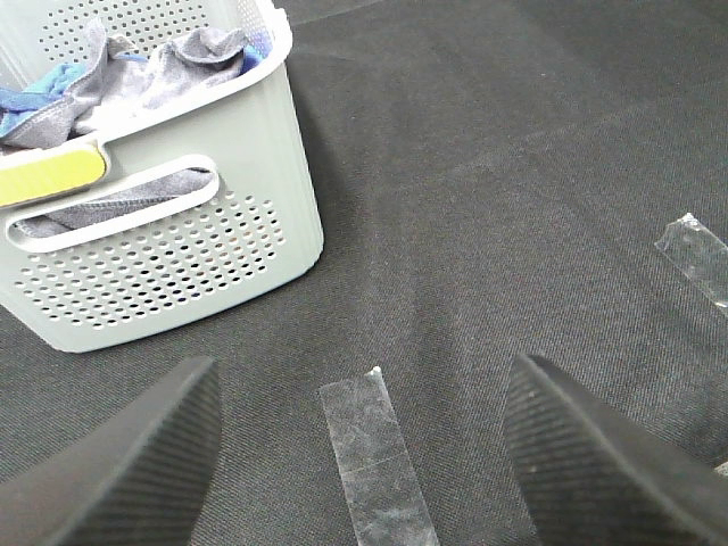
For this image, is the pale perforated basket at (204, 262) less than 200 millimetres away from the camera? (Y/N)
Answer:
N.
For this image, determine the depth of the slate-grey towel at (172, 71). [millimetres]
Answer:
510 millimetres.
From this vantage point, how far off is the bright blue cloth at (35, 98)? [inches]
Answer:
20.3 inches.
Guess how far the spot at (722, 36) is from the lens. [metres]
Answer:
0.597 metres.
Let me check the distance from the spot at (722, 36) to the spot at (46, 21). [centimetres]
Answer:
70.0 centimetres.
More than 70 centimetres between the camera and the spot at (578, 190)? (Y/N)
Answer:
N.
